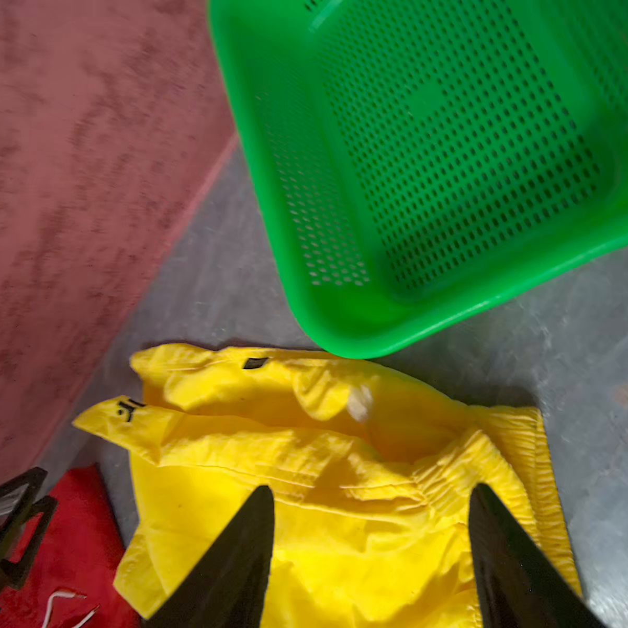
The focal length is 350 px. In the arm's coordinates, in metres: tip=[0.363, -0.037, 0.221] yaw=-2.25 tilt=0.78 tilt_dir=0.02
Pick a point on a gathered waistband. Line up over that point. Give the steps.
Gathered waistband: pixel (495, 451)
Going straight down, the gripper lands at: (508, 399)
Gap right in the picture ≈ 0.006 m (measured parallel to the ground, though from here the point appears left of the landing spot)
Gap up in the picture ≈ -0.017 m
Picture right, in the arm's axes = (cos(yaw), sin(yaw)) = (cos(-2.25), sin(-2.25)) = (-0.628, -0.778)
Picture up, in the arm's axes = (-sin(yaw), cos(yaw)) = (0.778, -0.628)
Move = gap right · picture right + gap up · picture up = 0.006 · (-0.628, -0.778) + (-0.017) · (0.778, -0.628) = (-0.017, 0.006) m
Goal = tip + move = (0.363, -0.037) + (-0.017, 0.006) = (0.346, -0.031) m
Length of the move = √((-0.017)² + 0.006²) = 0.018 m
Lined up before the move (within 0.02 m)? 0.018 < 0.02, so yes
